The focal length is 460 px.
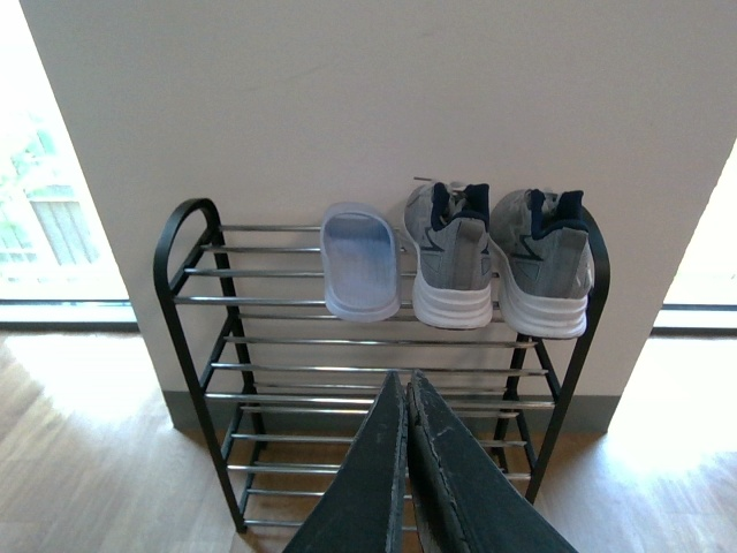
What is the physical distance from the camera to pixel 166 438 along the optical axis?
1002 millimetres

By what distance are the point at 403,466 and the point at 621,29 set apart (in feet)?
2.008

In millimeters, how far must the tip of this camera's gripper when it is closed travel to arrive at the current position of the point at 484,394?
853

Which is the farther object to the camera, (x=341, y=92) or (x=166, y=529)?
(x=166, y=529)

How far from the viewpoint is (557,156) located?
600mm

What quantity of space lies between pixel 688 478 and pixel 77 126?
122.5 cm

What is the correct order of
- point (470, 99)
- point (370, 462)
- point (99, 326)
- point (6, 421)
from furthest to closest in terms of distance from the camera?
point (99, 326), point (6, 421), point (470, 99), point (370, 462)

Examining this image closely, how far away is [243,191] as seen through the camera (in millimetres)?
646

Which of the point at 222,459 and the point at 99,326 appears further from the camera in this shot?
the point at 99,326

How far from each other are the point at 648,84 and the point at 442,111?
24.9cm

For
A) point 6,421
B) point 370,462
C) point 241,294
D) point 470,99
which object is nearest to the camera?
point 370,462

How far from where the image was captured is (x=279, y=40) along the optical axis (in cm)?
53.2

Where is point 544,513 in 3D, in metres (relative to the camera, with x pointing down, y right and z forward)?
(0.428, 0.325, 0.842)

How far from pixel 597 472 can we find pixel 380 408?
1.016m

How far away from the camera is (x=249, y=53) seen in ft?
1.775

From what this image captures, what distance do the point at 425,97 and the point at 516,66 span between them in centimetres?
11.2

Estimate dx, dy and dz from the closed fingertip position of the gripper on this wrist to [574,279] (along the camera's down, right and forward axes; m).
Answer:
(-0.025, 0.174, 0.305)

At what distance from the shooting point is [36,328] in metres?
1.353

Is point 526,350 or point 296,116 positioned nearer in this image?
point 296,116

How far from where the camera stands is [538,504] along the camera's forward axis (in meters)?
0.858

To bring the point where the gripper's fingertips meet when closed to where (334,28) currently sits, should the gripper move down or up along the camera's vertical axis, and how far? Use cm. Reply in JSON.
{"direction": "up", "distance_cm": 31.3}

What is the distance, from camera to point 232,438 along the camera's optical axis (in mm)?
745

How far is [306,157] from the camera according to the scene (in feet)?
2.018

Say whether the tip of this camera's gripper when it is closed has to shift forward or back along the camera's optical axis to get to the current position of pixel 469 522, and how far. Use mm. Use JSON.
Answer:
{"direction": "back", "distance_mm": 40}

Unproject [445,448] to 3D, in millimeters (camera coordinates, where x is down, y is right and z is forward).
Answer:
(27, 12, 74)

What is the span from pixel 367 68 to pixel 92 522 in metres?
0.912

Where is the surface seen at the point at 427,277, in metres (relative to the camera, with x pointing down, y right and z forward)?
(-0.005, 0.058, 0.449)
